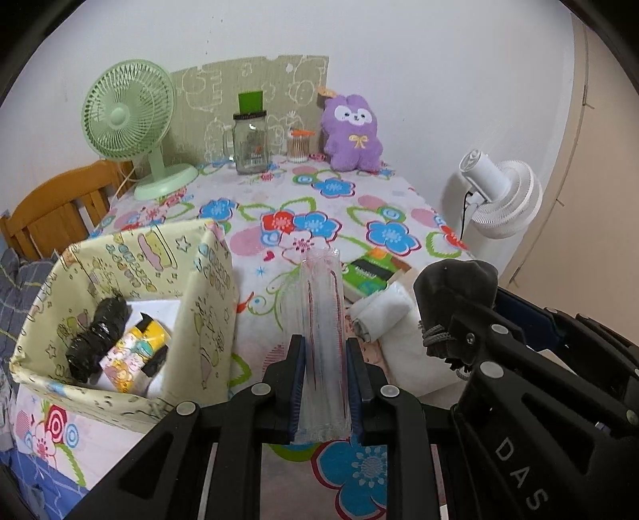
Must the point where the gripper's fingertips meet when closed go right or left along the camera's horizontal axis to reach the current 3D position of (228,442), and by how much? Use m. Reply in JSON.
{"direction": "left", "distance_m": 0.024}

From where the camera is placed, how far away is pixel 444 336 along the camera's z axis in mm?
109

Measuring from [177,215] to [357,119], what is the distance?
0.429 m

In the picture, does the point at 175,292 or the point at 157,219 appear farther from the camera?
the point at 157,219

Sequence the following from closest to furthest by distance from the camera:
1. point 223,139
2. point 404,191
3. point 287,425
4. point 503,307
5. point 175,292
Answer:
point 287,425
point 503,307
point 175,292
point 404,191
point 223,139

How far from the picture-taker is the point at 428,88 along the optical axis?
0.493 metres

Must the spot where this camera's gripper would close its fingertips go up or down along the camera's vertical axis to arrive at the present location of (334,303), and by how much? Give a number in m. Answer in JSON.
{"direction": "up", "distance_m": 0.023}

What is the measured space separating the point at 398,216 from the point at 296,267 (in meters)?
0.203

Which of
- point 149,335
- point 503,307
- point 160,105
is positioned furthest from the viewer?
point 160,105

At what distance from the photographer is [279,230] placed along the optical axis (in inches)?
13.22

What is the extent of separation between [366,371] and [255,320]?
6.58 inches

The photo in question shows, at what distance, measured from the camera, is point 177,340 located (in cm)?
10.6

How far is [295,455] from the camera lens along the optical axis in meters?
0.148

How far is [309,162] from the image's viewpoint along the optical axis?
547 millimetres

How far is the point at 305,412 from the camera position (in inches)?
4.29

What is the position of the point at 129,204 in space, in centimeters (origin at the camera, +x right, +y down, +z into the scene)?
(-44.0, -17.3, 41.6)

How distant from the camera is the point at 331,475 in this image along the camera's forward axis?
0.137 metres

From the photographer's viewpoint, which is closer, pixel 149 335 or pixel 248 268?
pixel 149 335

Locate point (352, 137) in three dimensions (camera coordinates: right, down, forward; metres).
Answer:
(0.066, -0.314, 0.474)

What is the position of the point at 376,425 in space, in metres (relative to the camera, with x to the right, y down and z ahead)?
(0.016, 0.044, 0.064)

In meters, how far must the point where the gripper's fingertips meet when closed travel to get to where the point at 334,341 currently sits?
0.018

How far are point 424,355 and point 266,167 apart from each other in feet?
1.588

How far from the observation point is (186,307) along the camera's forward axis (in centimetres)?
12.1

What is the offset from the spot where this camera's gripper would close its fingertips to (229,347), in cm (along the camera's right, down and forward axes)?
(-7.7, 2.2, 5.9)

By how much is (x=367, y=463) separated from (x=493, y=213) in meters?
0.719

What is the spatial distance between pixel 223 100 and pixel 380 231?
1.682 feet

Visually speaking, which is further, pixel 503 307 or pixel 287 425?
pixel 503 307
